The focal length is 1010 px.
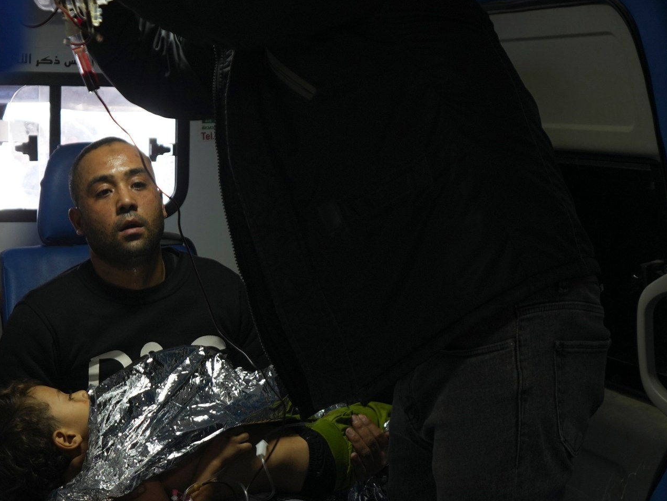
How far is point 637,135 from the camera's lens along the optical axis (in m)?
2.31

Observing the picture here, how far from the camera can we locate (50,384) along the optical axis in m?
2.63

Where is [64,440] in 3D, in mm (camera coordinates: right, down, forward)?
(-646, 455, 2361)

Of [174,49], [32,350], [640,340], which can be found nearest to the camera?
[174,49]

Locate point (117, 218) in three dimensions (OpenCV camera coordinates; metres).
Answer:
(-0.61, -0.09, 2.80)

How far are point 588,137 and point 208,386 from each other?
1.10 meters

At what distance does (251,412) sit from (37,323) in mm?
697

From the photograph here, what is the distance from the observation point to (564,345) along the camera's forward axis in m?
1.36

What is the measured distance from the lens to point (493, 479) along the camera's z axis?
1.33 m

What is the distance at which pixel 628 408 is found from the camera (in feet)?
8.07

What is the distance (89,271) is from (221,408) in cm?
72

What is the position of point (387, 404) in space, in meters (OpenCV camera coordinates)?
(0.14, 0.41, 2.69)

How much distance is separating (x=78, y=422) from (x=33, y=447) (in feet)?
0.51

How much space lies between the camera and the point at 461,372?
1349 mm

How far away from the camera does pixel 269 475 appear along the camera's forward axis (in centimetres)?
241

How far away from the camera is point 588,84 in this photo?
2.46 m

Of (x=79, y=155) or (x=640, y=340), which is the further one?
(x=79, y=155)

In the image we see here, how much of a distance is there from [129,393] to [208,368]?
0.21 meters

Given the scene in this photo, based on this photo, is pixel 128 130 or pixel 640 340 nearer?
pixel 640 340

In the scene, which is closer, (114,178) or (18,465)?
(18,465)

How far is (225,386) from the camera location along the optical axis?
2.47 meters

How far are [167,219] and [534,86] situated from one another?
162cm

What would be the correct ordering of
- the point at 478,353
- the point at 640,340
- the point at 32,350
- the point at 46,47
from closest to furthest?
1. the point at 478,353
2. the point at 640,340
3. the point at 32,350
4. the point at 46,47
